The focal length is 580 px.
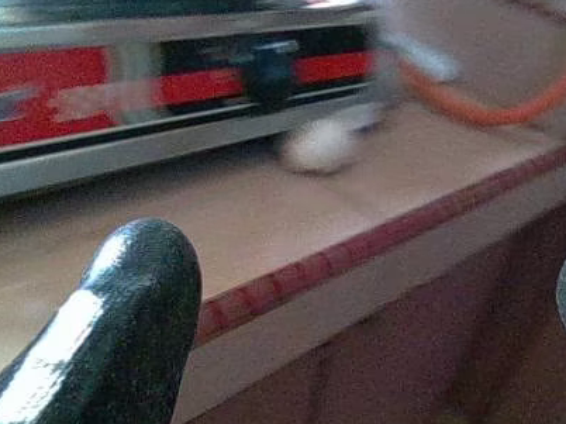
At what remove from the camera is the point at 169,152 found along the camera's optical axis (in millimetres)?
335

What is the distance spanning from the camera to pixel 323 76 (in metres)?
0.408

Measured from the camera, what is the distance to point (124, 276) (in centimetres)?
8.0

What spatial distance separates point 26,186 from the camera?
290 mm

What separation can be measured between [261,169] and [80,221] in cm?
12.3

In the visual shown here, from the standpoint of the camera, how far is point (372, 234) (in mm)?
352

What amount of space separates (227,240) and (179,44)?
0.116 meters

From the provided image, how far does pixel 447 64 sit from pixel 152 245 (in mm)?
578

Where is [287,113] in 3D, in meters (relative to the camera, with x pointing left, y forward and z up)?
(-0.004, 0.388, 0.066)

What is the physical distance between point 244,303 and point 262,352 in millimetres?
40

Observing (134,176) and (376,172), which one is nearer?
(134,176)

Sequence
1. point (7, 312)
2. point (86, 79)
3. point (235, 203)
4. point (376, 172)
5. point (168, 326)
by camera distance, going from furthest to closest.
point (376, 172) > point (235, 203) > point (86, 79) > point (7, 312) > point (168, 326)

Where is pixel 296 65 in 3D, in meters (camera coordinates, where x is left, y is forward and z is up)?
(-0.010, 0.391, 0.099)

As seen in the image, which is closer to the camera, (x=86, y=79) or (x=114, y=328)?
(x=114, y=328)

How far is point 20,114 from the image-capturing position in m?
0.287

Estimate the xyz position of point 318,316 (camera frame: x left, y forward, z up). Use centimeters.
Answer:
(-2.2, 33.7, -6.2)

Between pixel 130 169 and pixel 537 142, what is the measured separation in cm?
36.8

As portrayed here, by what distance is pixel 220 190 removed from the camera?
1.182 ft

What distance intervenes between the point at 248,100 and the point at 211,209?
0.075 m

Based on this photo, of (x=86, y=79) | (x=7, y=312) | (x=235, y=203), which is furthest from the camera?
(x=235, y=203)

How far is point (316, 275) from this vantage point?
317 mm

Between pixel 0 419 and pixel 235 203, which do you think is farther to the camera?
pixel 235 203

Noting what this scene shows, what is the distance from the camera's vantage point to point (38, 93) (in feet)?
0.956
